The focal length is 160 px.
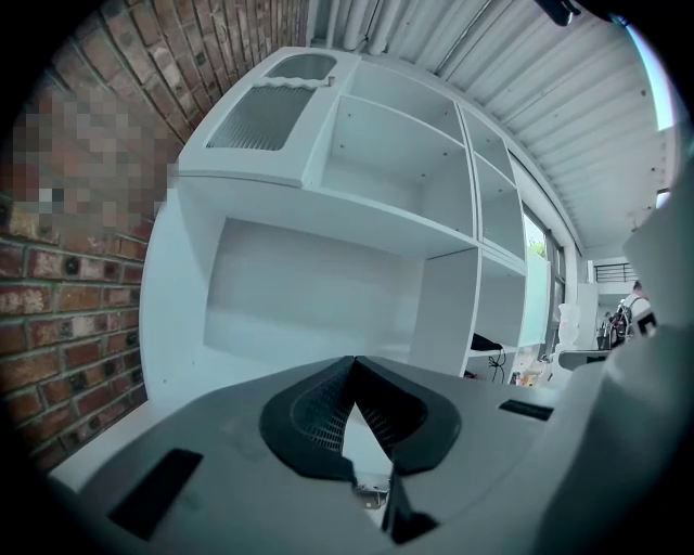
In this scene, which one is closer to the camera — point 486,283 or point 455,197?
point 455,197

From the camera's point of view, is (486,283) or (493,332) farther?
(486,283)

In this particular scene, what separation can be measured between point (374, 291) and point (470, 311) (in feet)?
1.118

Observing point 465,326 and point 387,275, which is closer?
point 465,326

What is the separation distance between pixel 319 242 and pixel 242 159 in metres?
0.371

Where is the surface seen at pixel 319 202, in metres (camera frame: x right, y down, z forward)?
(-0.059, -0.144, 0.293)

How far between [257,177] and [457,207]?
0.479 meters

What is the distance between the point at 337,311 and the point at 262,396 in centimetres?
52.5

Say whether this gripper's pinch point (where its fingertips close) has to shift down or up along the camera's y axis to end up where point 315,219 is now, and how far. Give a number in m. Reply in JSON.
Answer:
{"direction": "up", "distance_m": 0.194}

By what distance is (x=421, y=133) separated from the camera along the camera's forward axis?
1.156 feet

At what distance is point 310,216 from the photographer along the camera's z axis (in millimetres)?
361

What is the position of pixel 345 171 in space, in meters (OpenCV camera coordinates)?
(-0.018, -0.382, 0.530)

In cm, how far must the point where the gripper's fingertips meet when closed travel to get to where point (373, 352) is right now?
55.0

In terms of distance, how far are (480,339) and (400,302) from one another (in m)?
0.319

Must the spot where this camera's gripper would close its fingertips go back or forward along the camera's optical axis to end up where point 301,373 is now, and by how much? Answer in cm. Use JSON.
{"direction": "back", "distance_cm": 2.6}

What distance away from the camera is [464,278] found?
1.170 ft

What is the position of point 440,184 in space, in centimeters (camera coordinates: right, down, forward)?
(30.0, -31.0, 46.3)

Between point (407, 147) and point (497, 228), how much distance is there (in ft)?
1.476

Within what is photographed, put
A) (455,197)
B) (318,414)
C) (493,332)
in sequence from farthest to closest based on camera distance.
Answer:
(493,332) > (455,197) > (318,414)

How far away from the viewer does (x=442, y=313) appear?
1.339 ft

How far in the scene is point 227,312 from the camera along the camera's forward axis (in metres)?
0.495

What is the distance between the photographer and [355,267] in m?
0.597

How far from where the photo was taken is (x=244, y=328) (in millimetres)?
506

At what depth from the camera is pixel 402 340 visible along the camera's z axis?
62.7cm

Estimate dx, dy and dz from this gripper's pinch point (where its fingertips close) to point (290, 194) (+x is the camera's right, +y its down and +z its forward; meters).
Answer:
(-0.120, -0.208, 0.165)

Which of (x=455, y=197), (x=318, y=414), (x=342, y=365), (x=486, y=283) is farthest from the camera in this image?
(x=486, y=283)

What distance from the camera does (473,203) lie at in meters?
0.335
